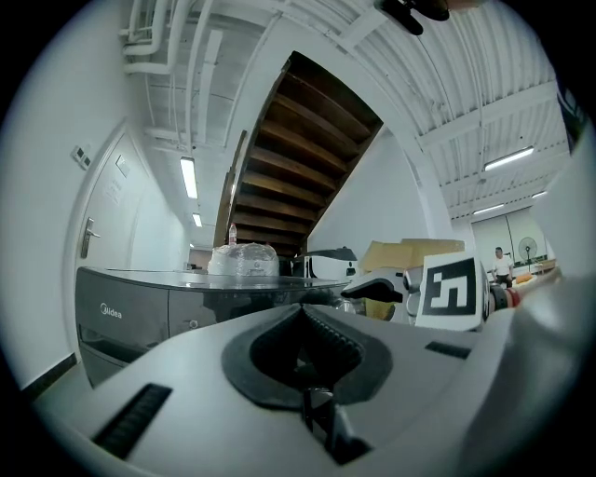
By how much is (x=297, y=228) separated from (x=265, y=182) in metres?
0.918

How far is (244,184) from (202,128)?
0.842 m

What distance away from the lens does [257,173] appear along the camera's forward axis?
144.3 centimetres

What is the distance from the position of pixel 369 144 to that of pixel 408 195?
0.781 metres

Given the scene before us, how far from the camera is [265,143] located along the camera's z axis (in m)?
1.244

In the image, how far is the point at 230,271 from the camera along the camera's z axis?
98.9 cm

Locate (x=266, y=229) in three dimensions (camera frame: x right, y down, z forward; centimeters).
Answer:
(-48.5, -11.5, 208.6)

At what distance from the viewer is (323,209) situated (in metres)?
2.000

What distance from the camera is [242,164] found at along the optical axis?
121.5 cm

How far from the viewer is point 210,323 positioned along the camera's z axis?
0.150m

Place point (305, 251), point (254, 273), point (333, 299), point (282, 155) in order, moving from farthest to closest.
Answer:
1. point (305, 251)
2. point (282, 155)
3. point (254, 273)
4. point (333, 299)

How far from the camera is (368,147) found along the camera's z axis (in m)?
1.440

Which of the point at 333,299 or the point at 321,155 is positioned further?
the point at 321,155

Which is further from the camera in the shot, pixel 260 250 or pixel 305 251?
pixel 305 251

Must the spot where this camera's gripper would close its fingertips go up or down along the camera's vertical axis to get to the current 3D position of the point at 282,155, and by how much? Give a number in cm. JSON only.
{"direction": "up", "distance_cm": 96.0}

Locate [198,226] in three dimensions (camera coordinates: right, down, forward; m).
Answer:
(-3.160, -0.328, 3.887)

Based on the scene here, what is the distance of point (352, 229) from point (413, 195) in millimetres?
784

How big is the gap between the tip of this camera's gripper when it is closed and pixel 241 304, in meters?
0.114

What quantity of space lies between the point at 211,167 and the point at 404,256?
2.770 m

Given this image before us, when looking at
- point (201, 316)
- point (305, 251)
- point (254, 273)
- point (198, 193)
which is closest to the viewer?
point (201, 316)

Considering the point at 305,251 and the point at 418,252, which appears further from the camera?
the point at 305,251

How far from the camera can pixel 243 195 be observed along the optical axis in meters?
1.566

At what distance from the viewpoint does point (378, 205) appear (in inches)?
55.82

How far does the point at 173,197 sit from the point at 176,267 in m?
1.902

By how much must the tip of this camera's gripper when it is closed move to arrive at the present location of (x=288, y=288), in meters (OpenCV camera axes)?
(-0.024, 0.022, 0.090)

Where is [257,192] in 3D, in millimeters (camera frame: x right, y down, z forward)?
(-501, -543, 1618)

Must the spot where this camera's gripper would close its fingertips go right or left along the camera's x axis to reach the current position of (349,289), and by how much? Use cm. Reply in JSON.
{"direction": "right", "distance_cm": 7.8}
